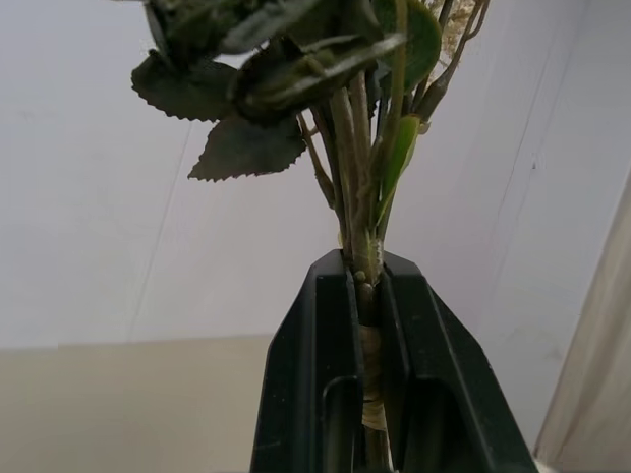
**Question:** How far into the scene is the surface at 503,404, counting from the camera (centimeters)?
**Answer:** 5.9

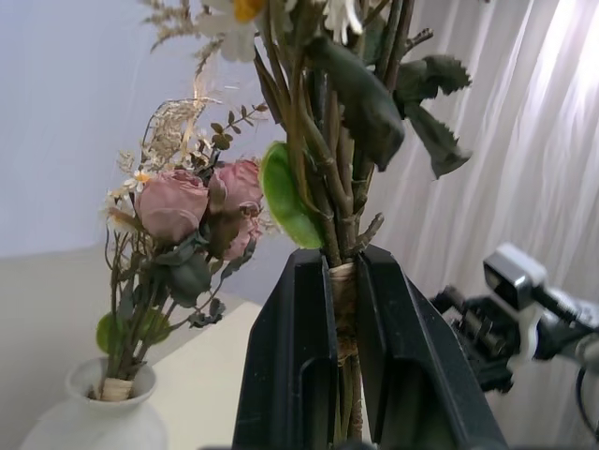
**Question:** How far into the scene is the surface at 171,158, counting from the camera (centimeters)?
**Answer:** 25.4

